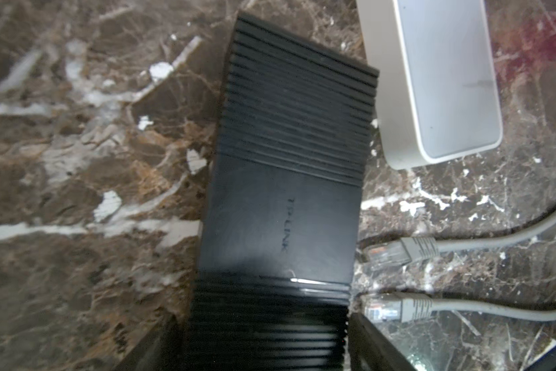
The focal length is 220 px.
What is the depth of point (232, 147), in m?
0.082
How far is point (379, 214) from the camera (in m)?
0.133
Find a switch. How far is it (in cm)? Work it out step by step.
Location: (280, 208)
Endpoints: (207, 206), (358, 230)
Span in pixels = √((358 − 207)² + (230 − 206)²) = 153 px
Physical span ≈ 6.3 cm
Distance from the camera = focal length × physical span ÷ span in pixels = 220 × 6.3 ÷ 153 = 9.1 cm
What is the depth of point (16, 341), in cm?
8.3
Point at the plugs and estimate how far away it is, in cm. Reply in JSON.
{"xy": [383, 253], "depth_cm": 12.2}
